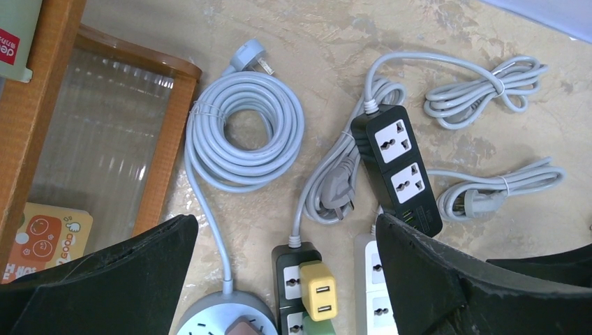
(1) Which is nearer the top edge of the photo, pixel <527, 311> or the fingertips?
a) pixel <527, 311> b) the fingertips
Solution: b) the fingertips
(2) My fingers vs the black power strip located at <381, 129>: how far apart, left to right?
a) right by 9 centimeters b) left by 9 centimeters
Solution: a) right by 9 centimeters
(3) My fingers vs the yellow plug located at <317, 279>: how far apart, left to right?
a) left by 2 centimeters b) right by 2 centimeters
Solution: b) right by 2 centimeters
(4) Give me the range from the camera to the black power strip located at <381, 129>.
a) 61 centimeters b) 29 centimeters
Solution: b) 29 centimeters
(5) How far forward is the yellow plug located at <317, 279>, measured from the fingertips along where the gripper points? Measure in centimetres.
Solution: 3 centimeters.
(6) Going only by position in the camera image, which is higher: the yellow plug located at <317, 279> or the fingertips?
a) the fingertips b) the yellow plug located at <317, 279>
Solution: a) the fingertips
